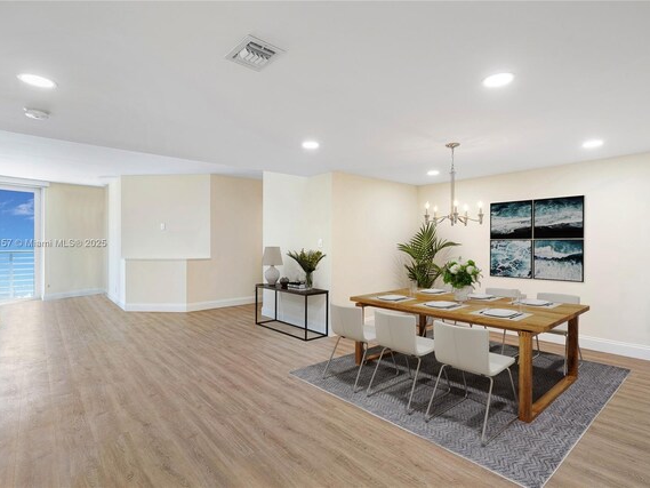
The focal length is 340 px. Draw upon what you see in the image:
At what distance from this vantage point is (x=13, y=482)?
1.92 metres

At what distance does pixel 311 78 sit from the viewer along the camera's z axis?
219 cm

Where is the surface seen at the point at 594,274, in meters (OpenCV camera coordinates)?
(3.47, 0.39, 4.34)

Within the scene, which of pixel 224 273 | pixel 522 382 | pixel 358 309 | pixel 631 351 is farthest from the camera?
pixel 224 273

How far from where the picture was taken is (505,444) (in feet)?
7.56

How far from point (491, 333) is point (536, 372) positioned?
157 centimetres

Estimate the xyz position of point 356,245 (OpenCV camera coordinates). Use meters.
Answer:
(0.50, 0.02, 5.30)

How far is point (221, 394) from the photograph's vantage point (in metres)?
3.05

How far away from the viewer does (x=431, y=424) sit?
8.35 feet

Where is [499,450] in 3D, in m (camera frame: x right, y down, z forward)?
(1.15, 1.36, 2.23)

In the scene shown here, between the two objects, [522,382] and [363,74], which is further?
[522,382]

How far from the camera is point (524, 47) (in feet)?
6.03

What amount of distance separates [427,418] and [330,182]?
11.0 ft

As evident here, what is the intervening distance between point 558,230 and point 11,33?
5655mm

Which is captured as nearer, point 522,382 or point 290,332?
point 522,382

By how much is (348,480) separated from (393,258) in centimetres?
421

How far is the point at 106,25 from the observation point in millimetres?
1650

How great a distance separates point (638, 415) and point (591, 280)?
213cm

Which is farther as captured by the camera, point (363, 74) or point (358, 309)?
point (358, 309)

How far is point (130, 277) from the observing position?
6484 millimetres

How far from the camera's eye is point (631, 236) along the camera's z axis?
4087mm

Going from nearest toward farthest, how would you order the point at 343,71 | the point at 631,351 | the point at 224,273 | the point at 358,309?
the point at 343,71, the point at 358,309, the point at 631,351, the point at 224,273

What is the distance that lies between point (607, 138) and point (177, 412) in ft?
15.8
